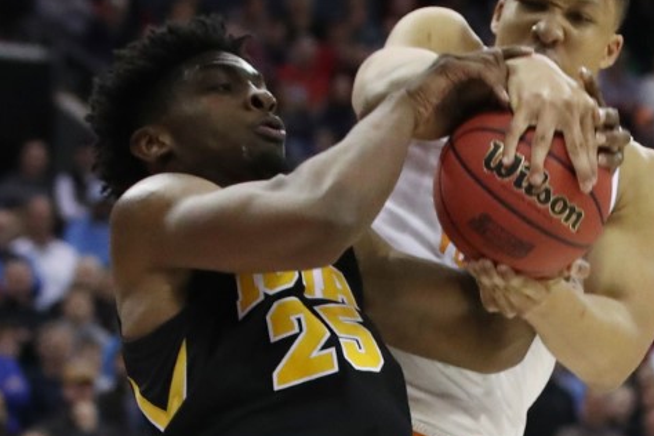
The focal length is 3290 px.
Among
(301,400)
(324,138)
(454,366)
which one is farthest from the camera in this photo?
(324,138)

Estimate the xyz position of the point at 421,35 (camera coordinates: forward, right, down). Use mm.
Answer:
(7897, 227, -439)

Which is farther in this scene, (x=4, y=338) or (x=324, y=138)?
(x=324, y=138)

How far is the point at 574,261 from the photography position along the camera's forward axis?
6.73 meters

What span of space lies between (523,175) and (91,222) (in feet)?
47.6

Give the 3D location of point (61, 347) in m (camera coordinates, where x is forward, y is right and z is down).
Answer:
(17.79, -1.44, 0.70)

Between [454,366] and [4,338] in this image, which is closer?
[454,366]

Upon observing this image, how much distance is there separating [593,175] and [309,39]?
20.0 m

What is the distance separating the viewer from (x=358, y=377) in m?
6.28

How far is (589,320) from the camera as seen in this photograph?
695 cm

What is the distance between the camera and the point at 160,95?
22.3 ft

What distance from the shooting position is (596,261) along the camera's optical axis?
740 cm

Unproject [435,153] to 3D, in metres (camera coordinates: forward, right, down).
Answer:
(7.81, 0.26, -0.15)

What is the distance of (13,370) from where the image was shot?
17.7 metres

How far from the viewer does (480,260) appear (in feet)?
21.9

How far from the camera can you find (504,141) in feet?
21.2

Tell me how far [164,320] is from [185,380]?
13 centimetres

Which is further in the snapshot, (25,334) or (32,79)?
(32,79)

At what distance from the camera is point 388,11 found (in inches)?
1173

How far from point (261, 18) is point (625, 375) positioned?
64.7 ft

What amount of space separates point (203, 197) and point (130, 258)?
25cm

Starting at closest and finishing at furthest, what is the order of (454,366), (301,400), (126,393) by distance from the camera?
1. (301,400)
2. (454,366)
3. (126,393)

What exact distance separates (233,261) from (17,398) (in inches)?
464
